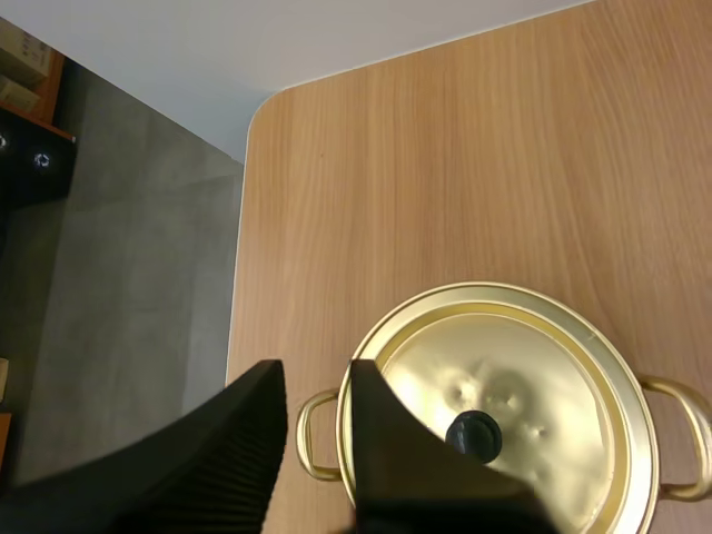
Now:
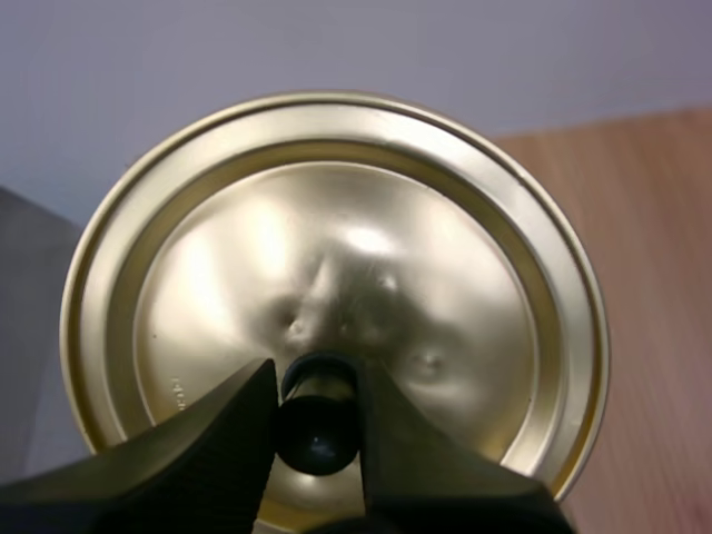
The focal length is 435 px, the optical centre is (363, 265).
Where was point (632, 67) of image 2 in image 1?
out of view
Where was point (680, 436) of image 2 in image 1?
out of view
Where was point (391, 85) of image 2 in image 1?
out of view
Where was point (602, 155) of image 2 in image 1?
out of view
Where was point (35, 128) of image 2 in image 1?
[154, 21]
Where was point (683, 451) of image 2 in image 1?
out of view
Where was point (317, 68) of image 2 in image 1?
out of view
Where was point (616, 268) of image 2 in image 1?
out of view
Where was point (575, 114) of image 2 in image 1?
out of view
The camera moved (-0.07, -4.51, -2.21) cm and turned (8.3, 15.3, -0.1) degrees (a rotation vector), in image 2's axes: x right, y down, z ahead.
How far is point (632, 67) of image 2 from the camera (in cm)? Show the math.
Match in image 1: out of view, so can't triangulate
Depth by eye ≈ 34.0 cm
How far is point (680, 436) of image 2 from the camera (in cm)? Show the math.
Match in image 1: out of view, so can't triangulate
Depth by eye ≈ 31.2 cm
